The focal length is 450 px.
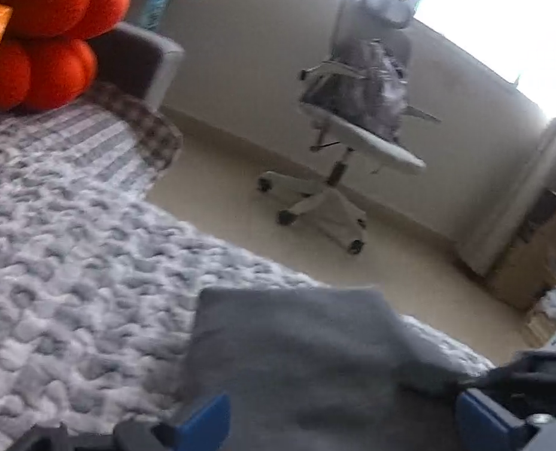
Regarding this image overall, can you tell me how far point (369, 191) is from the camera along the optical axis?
2.553 meters

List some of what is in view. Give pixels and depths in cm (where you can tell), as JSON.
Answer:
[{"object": "grey garment", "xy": [310, 378]}, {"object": "orange ball cushion", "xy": [17, 25], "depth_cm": 50.7}, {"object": "office chair", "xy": [364, 121], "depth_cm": 178.2}, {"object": "quilted grey bedspread", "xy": [17, 300], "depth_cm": 24.9}]

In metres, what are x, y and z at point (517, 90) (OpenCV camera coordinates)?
(1.399, -0.869, 2.347)

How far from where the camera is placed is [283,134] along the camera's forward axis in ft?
7.970

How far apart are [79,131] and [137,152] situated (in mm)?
157

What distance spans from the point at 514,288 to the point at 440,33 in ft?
5.119

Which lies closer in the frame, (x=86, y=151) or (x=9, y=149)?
(x=9, y=149)

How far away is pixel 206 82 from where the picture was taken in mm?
2314

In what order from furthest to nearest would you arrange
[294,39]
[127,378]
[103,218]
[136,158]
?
1. [294,39]
2. [136,158]
3. [103,218]
4. [127,378]

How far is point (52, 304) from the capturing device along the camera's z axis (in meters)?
0.264

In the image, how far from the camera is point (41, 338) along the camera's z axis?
0.773ft

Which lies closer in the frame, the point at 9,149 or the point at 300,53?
the point at 9,149

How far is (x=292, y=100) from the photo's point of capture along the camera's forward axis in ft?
7.759

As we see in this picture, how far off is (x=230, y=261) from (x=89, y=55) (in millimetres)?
516

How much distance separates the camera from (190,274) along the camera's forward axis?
1.226ft

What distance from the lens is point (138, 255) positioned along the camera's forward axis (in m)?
0.368

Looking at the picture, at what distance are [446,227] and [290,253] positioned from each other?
143.2 centimetres

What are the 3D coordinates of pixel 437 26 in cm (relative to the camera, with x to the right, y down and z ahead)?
(86.4, -118.1, 228.1)
